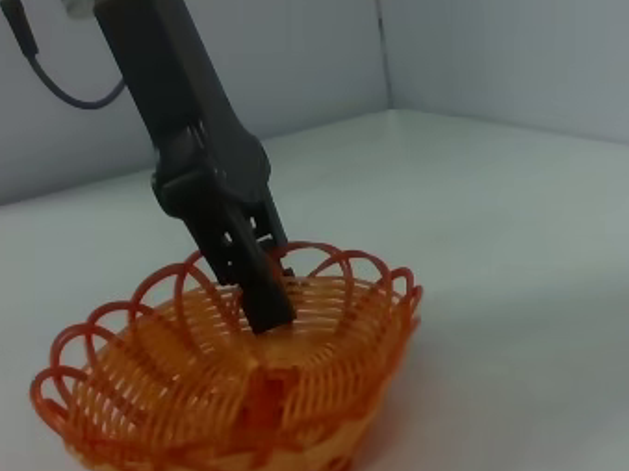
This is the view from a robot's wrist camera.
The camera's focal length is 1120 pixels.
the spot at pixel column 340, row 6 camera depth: 94.2 centimeters
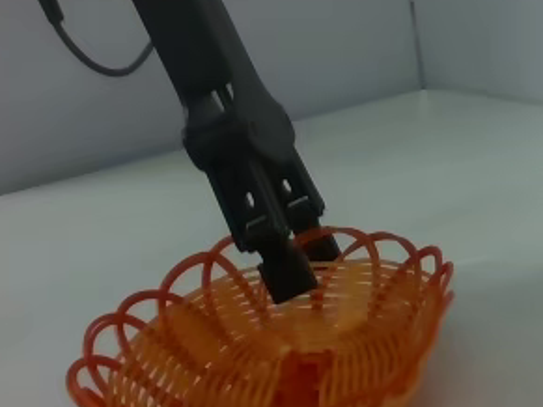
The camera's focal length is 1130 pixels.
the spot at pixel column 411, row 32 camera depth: 96.6 centimeters
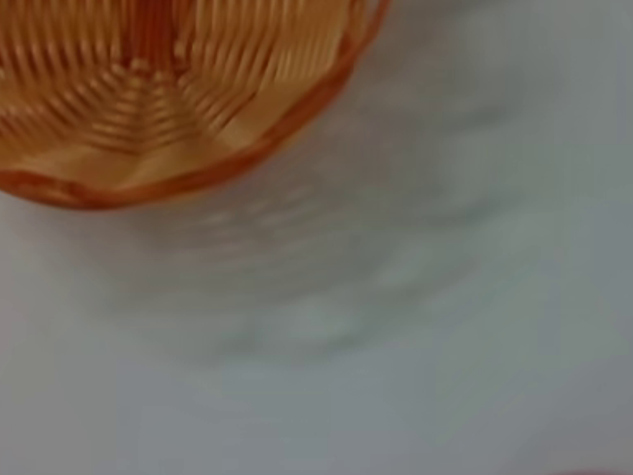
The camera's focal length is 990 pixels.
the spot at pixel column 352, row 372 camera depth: 21.8 centimeters
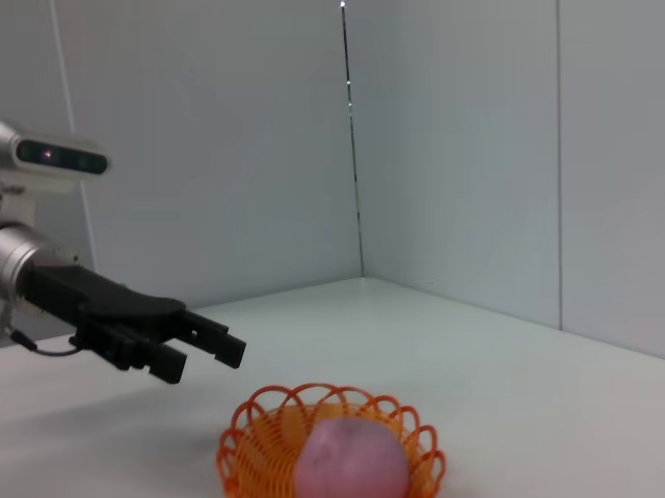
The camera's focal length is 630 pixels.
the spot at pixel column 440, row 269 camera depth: 83.3 centimeters
